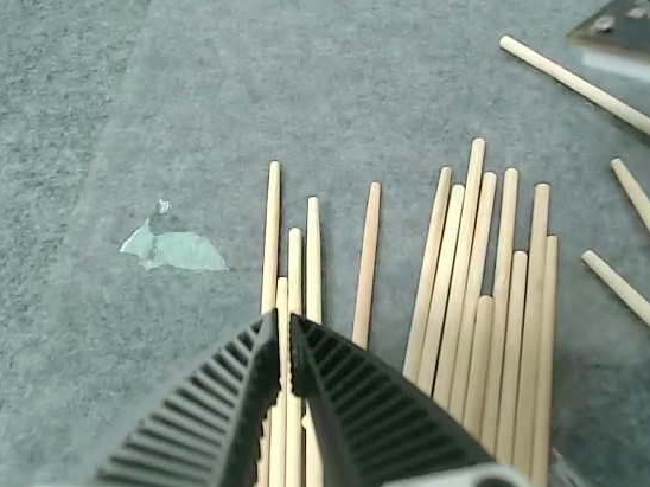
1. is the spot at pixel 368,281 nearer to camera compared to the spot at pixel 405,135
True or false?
True
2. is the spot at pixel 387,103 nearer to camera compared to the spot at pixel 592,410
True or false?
False
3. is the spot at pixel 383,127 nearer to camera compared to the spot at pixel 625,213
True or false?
False
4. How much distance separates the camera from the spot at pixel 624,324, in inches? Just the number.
7.7
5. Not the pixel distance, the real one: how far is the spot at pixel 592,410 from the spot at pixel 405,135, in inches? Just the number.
5.3
